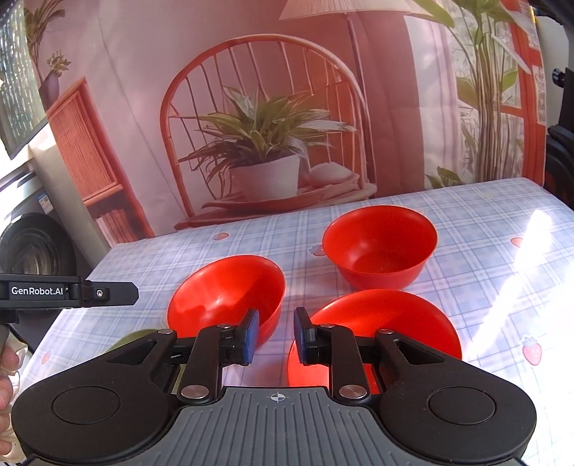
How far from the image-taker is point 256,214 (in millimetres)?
574

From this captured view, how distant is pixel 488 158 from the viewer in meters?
0.429

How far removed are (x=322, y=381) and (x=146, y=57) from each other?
1.918 feet

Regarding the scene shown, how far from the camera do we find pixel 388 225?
0.283m

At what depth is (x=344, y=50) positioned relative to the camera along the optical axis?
1.170 feet

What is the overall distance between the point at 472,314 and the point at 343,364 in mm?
207

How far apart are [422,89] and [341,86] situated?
16.0 cm

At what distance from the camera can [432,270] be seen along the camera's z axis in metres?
0.254

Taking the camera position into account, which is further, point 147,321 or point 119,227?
point 119,227

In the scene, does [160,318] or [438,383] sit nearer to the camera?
[438,383]

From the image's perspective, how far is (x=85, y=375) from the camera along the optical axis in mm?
53

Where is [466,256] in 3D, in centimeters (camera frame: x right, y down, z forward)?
(21.9, 0.6, 25.0)

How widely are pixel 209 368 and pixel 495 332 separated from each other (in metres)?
0.239

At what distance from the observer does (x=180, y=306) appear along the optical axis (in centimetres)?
25.1

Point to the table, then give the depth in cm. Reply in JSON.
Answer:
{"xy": [484, 229], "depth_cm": 27.1}

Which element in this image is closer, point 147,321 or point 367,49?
point 147,321

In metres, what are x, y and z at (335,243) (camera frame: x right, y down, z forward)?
(0.062, -0.007, 0.277)

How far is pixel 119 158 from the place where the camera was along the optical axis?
1.675 ft
